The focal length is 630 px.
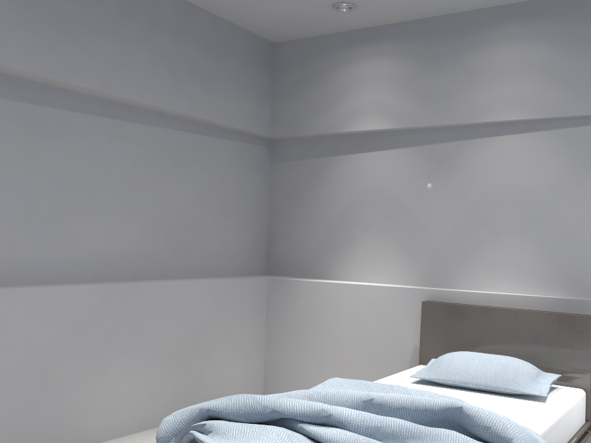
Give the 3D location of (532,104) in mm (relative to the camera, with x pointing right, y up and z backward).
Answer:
(1476, 731, -3909)

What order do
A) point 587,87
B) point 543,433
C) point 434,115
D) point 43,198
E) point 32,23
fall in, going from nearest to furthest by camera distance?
point 543,433 → point 32,23 → point 43,198 → point 587,87 → point 434,115

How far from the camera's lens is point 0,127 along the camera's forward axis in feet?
10.8

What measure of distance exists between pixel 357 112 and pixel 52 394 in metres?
2.72

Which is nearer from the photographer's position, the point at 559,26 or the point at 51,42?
the point at 51,42

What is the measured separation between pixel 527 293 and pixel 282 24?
2.52 m

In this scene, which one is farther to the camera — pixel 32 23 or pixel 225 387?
pixel 225 387

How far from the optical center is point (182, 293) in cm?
409

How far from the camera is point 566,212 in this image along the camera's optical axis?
12.5 feet

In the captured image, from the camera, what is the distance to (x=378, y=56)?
4509 millimetres

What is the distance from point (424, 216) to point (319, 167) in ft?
3.15

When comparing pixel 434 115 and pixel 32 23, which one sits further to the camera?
pixel 434 115

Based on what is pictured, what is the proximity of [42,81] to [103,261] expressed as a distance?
1.08 metres

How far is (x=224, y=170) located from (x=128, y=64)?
45.4 inches

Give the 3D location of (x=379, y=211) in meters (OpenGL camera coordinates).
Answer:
(0.61, 0.07, -4.55)

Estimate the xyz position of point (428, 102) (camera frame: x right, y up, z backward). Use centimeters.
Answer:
(91, 81, -428)

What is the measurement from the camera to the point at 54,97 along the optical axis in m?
3.53

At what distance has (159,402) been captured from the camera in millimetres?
3955

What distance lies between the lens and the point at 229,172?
4.73 meters

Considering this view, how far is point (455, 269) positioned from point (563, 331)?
32.6 inches

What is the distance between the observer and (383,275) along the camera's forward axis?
451cm

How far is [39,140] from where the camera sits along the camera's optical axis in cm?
346

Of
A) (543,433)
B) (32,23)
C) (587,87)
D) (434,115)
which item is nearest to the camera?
(543,433)
